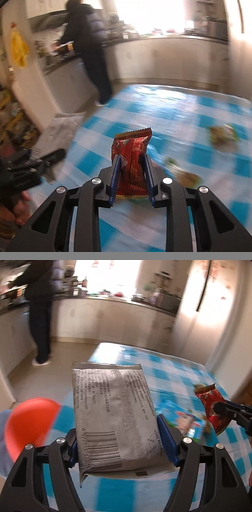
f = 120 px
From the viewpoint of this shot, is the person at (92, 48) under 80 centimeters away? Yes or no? no
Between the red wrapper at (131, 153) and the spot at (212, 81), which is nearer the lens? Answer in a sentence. Between the spot at (212, 81) and the red wrapper at (131, 153), the one that comes first in depth is the red wrapper at (131, 153).
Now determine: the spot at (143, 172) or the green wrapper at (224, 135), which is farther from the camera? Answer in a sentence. Between the spot at (143, 172) and the green wrapper at (224, 135), the object deeper in the scene is the green wrapper at (224, 135).
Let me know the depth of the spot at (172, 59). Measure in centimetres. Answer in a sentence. The distance between the lens and the spot at (172, 59) is 140 centimeters.
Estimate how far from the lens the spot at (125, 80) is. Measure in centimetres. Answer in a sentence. From the lens, the spot at (125, 80) is about 203 centimeters away.
